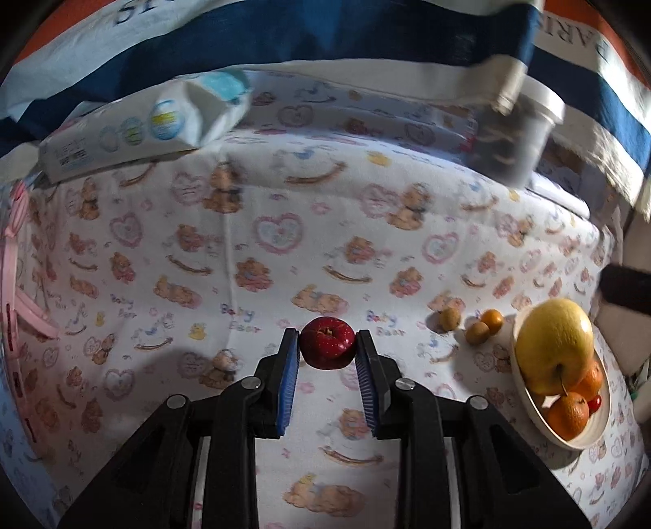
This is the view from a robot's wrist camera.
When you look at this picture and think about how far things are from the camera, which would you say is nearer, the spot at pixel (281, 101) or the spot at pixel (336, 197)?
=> The spot at pixel (336, 197)
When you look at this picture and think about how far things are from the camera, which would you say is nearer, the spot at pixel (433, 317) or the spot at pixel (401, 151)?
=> The spot at pixel (401, 151)
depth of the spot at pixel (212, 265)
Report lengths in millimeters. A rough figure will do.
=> 187 mm
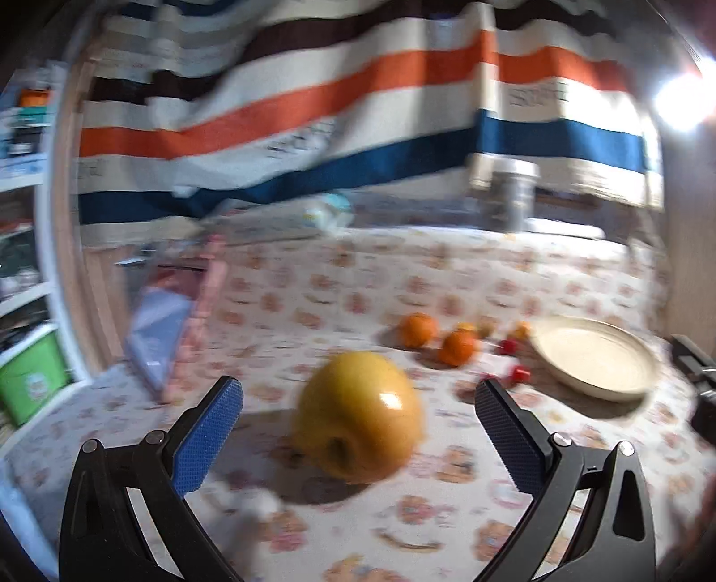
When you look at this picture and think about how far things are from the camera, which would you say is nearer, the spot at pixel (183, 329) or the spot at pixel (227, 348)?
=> The spot at pixel (183, 329)
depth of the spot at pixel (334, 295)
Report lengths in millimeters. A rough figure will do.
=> 394 mm
